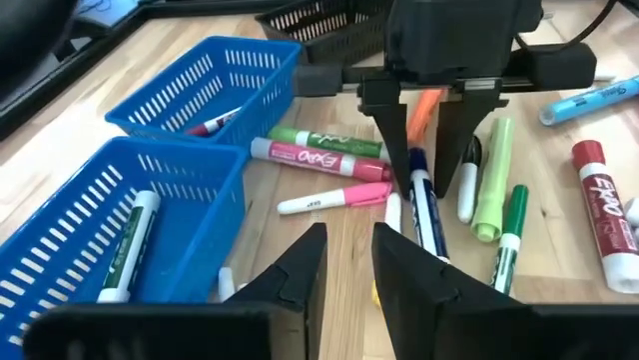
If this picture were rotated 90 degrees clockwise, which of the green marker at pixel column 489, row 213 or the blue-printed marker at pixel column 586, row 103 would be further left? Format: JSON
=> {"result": "the green marker"}
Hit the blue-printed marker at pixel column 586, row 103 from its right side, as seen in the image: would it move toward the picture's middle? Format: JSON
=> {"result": "yes"}
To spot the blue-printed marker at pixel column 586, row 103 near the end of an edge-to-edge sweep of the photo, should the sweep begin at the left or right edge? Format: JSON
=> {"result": "left"}
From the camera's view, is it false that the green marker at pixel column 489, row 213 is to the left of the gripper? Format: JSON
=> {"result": "yes"}
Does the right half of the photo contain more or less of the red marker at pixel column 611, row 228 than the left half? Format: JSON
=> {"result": "more"}
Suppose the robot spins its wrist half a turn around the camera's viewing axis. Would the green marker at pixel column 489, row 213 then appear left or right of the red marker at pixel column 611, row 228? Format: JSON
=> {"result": "right"}
